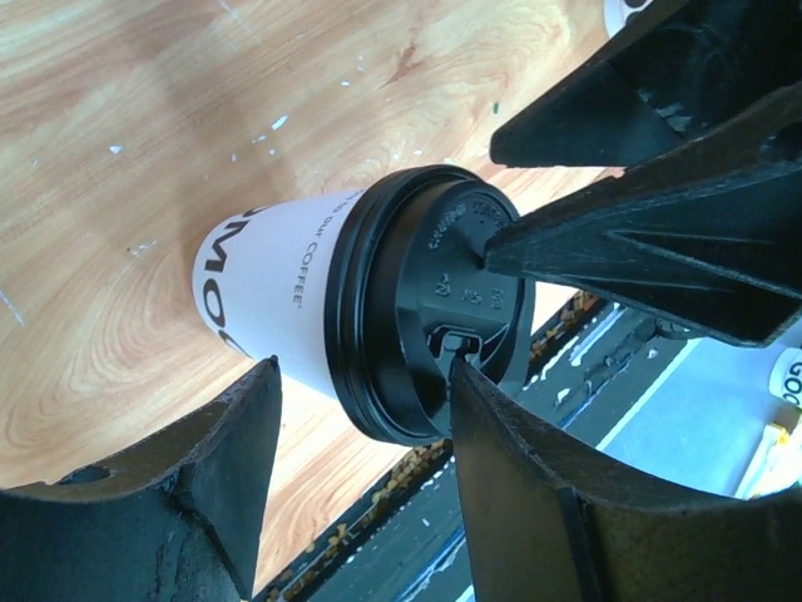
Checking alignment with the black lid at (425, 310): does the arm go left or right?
right
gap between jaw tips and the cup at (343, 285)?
24 millimetres
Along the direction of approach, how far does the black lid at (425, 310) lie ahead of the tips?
14 millimetres
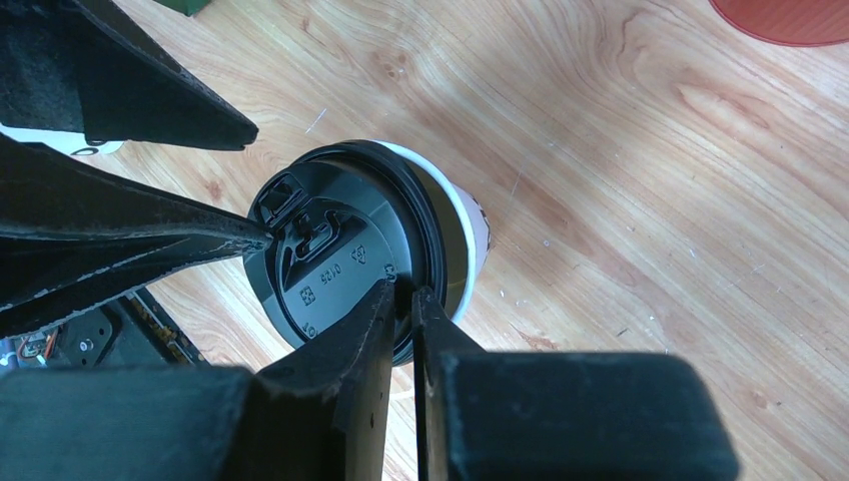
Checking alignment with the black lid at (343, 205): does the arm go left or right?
left
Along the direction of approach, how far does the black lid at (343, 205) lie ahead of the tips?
26 millimetres
